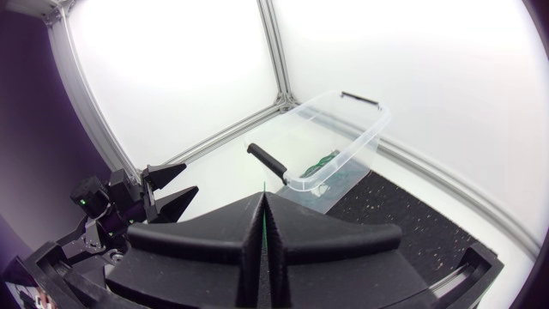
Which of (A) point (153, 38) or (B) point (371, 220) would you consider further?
(A) point (153, 38)

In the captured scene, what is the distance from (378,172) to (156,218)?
521 millimetres

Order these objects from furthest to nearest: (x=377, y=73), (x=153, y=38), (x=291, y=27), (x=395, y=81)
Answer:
(x=291, y=27)
(x=153, y=38)
(x=377, y=73)
(x=395, y=81)

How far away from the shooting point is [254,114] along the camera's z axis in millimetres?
819

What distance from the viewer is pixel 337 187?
1.288 ft

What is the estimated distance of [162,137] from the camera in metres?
0.65

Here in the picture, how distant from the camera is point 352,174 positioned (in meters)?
0.41

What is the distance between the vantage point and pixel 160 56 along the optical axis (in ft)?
1.74

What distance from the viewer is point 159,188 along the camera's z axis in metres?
0.34

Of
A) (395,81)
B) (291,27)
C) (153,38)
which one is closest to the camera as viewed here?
(395,81)

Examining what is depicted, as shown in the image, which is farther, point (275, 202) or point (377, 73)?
point (377, 73)

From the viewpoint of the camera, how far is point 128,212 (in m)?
0.25

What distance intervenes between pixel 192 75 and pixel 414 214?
77.5 centimetres

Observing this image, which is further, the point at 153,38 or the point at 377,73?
the point at 153,38

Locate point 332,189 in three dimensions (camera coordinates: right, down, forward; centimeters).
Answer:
(13.5, 9.1, 37.9)

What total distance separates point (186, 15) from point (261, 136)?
502mm

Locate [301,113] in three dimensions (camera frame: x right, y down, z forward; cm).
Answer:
(8.2, -7.3, 45.1)

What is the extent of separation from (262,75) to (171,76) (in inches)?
14.51

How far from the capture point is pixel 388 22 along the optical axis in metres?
0.33

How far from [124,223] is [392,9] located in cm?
70.5

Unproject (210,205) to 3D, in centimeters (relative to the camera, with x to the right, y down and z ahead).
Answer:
(-15.7, 17.0, 51.4)

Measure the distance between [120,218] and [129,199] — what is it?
0.149ft

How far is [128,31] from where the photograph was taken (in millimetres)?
425
